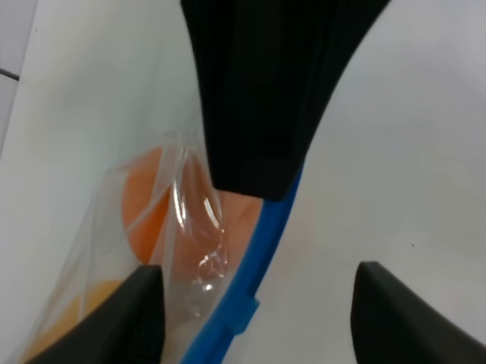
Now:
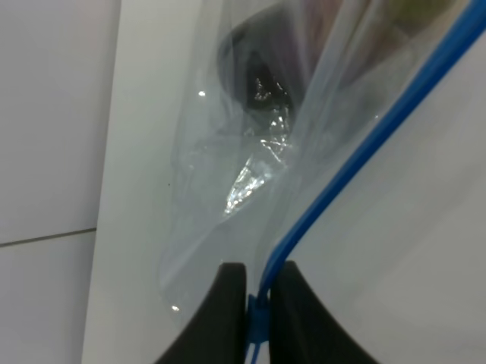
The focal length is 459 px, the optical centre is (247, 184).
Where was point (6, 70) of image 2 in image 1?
out of view
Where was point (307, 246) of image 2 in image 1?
out of view
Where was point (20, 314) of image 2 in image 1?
out of view
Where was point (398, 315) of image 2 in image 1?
out of view
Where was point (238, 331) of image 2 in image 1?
on the gripper
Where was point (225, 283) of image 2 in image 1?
on the gripper
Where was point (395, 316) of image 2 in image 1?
out of view
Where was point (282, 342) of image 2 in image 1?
on the gripper
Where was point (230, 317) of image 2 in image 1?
on the gripper
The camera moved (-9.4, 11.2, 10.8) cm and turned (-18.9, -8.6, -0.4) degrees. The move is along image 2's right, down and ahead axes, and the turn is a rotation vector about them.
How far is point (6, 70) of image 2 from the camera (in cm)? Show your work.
Match in image 1: out of view, so can't triangulate
Depth by eye ≈ 29.1 cm
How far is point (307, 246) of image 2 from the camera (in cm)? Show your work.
Match in image 1: out of view, so can't triangulate
Depth by eye ≈ 21.2 cm
